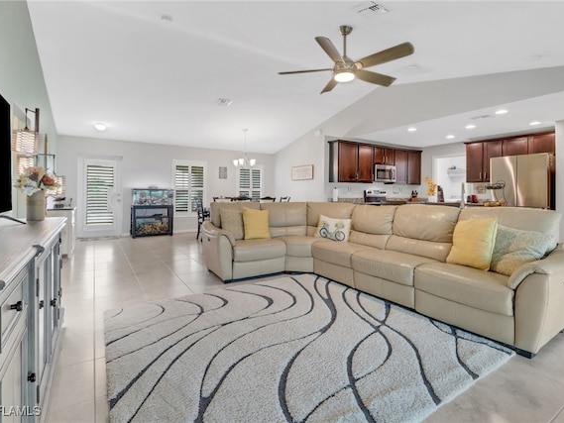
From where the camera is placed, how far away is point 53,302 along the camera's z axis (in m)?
1.93

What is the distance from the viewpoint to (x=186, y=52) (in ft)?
13.5

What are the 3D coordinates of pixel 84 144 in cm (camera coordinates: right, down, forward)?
(-462, -158, 721)

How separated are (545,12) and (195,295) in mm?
4219

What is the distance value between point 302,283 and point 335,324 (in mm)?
1133

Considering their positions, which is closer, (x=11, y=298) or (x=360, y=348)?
(x=11, y=298)

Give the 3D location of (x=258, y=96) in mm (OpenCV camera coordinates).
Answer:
(-435, -2128, 5607)

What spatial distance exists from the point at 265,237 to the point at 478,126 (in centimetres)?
433

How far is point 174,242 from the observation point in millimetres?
6841

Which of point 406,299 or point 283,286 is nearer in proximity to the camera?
point 406,299

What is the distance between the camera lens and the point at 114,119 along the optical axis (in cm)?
627

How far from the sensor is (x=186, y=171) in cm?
839

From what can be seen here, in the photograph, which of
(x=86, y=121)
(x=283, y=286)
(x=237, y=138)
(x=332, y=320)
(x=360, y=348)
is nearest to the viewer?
(x=360, y=348)

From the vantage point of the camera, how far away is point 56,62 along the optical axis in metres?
4.27

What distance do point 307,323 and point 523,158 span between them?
5.13 m

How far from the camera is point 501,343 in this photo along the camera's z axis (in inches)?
87.4

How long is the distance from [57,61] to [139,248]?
3386mm

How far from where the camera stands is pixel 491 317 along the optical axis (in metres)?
2.25

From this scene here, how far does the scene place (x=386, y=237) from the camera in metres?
3.76

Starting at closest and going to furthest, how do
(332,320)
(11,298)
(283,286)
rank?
1. (11,298)
2. (332,320)
3. (283,286)

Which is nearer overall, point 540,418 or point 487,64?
point 540,418

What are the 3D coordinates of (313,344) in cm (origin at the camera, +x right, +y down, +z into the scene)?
(24, 98, 222)

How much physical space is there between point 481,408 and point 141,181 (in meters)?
8.02
